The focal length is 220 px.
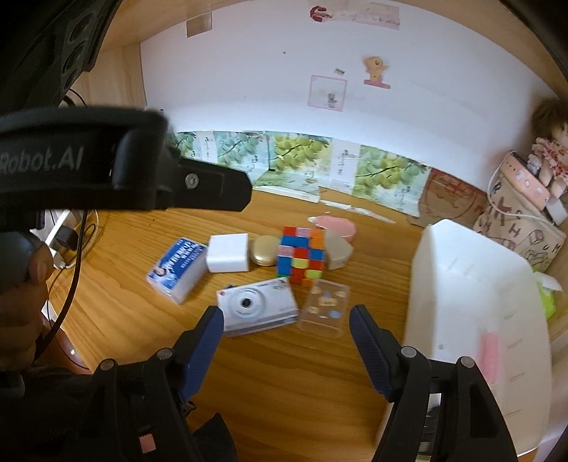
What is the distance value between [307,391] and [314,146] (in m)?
0.442

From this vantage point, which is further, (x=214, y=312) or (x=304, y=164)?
(x=304, y=164)

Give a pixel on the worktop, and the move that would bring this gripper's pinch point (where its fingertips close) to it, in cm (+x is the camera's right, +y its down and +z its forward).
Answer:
(284, 373), offset (-0.4, 9.5, 8.1)

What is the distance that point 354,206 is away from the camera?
1.355 feet

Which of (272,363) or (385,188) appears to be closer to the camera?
(272,363)

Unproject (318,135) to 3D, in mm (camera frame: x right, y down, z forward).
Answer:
(66, -242, 410)

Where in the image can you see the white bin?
(479, 320)

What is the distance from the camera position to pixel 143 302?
0.261 metres

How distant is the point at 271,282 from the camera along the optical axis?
26.7 cm

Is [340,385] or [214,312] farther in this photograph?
[340,385]

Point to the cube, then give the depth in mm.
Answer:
[302, 257], 252 mm

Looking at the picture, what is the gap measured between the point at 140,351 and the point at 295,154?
0.474 m

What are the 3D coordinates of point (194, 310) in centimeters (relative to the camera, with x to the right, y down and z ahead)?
(-12.1, 7.6, 25.9)

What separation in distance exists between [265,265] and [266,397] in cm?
17.4

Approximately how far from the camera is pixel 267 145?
46.8cm

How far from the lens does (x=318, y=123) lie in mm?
392

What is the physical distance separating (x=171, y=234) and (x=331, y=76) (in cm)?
42.0

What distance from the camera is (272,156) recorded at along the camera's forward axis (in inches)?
19.13

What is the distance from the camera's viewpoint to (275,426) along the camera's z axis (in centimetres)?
16.9

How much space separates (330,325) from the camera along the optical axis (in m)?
0.221
